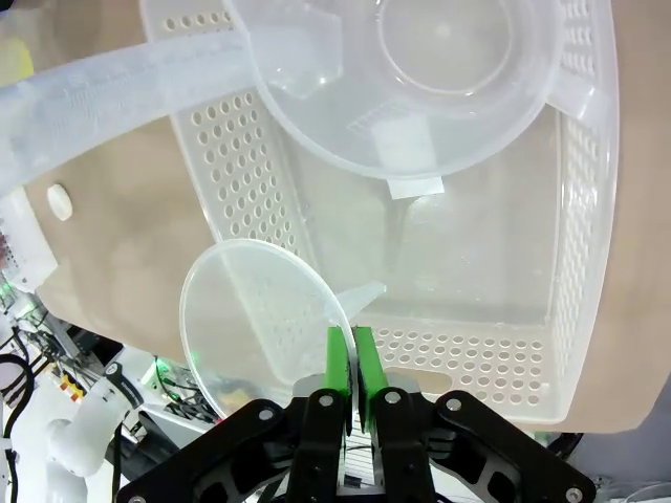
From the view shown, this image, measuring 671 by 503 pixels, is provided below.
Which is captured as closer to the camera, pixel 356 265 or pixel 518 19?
pixel 518 19

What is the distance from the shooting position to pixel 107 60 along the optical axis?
0.098m

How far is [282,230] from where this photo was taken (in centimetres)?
27.5

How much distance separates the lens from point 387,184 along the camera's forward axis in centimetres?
24.8

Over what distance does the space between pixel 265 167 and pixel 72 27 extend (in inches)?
11.48

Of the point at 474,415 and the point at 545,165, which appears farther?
the point at 545,165

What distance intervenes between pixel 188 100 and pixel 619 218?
0.805ft

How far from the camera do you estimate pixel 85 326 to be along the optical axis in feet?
2.222

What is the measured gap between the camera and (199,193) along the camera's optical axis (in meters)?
0.208

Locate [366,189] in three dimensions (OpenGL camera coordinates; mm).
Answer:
(20, 46, -256)

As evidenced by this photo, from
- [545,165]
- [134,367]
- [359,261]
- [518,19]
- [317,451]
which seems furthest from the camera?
[134,367]

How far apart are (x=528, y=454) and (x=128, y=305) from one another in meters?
0.562

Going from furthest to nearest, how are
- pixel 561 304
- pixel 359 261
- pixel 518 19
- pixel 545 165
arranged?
pixel 359 261 > pixel 561 304 > pixel 545 165 > pixel 518 19

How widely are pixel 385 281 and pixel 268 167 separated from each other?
12.3 cm

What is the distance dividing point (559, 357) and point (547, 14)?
8.25 inches

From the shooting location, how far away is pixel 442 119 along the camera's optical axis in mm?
209

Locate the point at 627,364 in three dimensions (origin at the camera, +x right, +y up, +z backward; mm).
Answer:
(235, -87, -234)

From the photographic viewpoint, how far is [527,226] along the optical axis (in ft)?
0.726

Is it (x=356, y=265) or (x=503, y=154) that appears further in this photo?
(x=356, y=265)

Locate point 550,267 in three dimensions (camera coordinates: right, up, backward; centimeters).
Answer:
(14.4, -0.7, -22.8)

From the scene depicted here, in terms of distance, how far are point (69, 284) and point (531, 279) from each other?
0.731m

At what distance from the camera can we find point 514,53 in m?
0.171

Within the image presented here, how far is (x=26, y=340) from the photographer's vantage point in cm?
149.0
